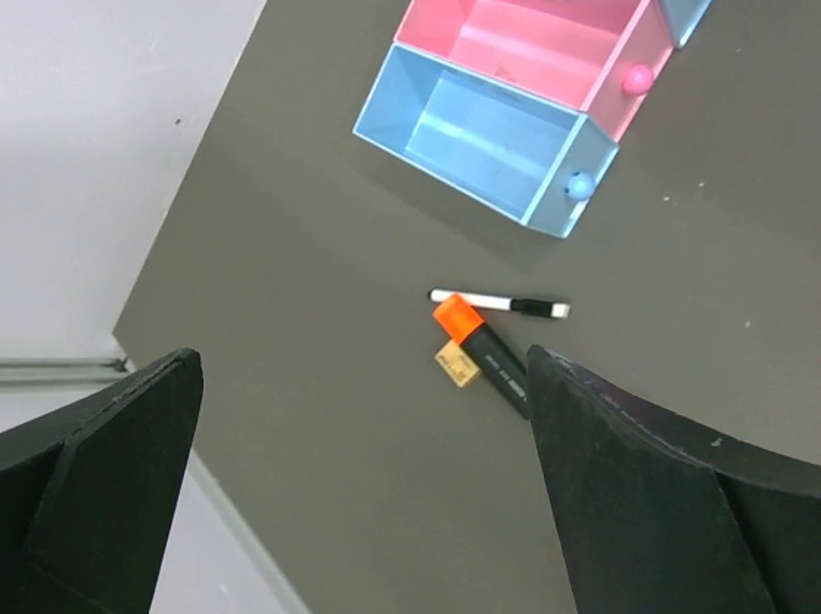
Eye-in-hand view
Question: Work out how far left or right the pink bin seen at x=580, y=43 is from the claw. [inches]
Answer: right: 6.3 inches

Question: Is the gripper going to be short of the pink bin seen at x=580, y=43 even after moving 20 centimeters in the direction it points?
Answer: yep

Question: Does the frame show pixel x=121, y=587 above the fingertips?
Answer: nope

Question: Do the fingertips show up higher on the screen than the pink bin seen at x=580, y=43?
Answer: nope

